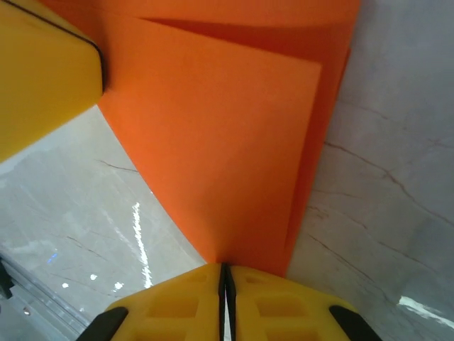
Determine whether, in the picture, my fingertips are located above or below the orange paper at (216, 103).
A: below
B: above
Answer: A
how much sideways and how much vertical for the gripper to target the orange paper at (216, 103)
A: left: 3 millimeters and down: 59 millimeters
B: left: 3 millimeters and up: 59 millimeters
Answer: B
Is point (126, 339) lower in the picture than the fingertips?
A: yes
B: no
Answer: A
